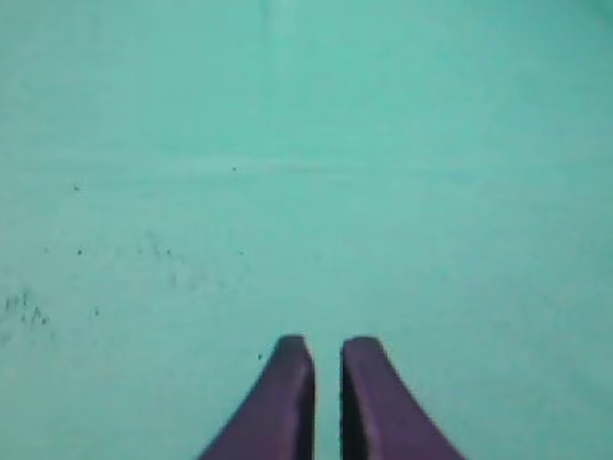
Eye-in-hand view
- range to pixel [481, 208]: 14 inches
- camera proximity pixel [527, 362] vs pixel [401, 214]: pixel [527, 362]
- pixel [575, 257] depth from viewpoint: 13 inches
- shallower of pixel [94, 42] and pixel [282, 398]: pixel [282, 398]
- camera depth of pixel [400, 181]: 15 inches
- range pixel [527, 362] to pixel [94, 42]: 15 inches
